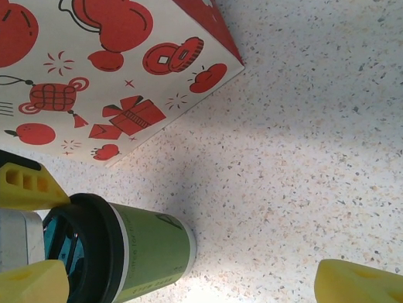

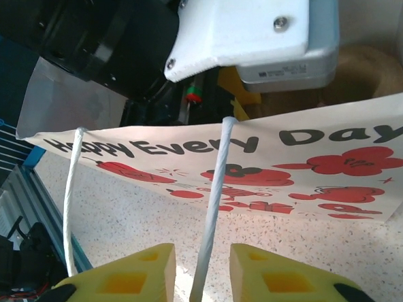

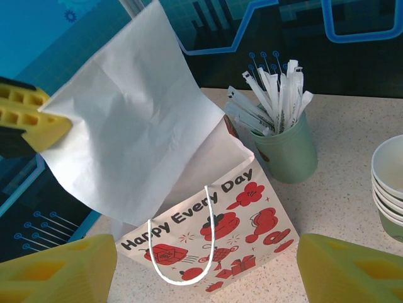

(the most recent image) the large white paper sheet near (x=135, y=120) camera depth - 25.4 cm
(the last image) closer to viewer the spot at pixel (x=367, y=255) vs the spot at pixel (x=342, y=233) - the spot at pixel (x=367, y=255)
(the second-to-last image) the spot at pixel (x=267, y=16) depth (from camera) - 10.4 cm
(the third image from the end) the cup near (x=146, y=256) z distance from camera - 21.2 cm
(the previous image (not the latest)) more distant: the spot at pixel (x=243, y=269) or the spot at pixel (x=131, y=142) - the spot at pixel (x=131, y=142)
